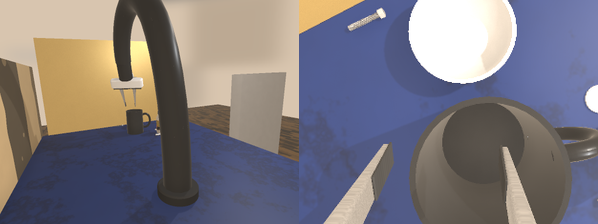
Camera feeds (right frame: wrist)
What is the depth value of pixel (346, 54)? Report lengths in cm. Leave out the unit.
23.5

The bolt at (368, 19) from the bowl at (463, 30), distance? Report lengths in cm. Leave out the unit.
8.3

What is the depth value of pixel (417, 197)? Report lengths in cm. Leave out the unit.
12.7

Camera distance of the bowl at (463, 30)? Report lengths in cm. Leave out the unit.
21.9

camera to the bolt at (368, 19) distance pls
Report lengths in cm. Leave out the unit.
22.5

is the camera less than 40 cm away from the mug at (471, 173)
yes

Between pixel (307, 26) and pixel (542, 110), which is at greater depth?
pixel (307, 26)

